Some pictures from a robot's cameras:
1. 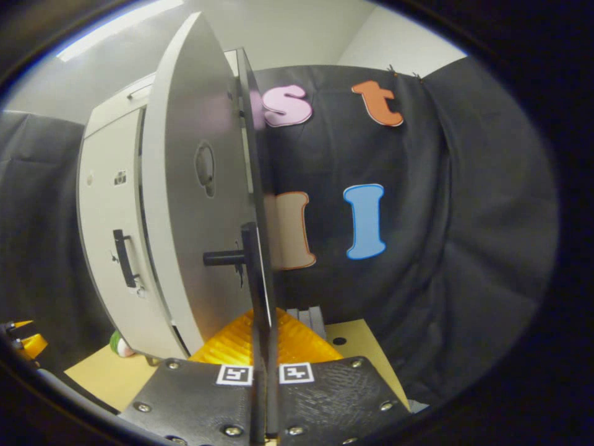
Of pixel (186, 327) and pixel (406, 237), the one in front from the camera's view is pixel (186, 327).
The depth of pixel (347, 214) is 47.7 centimeters.
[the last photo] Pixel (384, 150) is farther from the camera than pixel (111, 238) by 35.1 centimeters.
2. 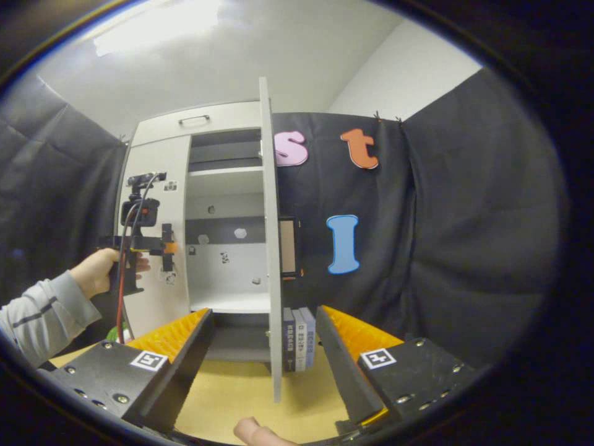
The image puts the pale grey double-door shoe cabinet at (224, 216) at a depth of 70.0 centimeters.
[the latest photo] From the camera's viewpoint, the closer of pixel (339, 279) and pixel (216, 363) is pixel (216, 363).
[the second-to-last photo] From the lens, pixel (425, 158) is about 48.3 centimeters away.
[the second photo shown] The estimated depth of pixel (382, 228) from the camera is 79.9 centimeters.
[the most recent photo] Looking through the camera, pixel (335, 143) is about 79.4 centimeters away.
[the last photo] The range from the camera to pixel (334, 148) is 79.2 centimeters.
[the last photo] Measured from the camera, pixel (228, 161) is 69.5 centimeters away.
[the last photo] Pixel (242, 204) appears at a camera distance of 71.4 centimeters.
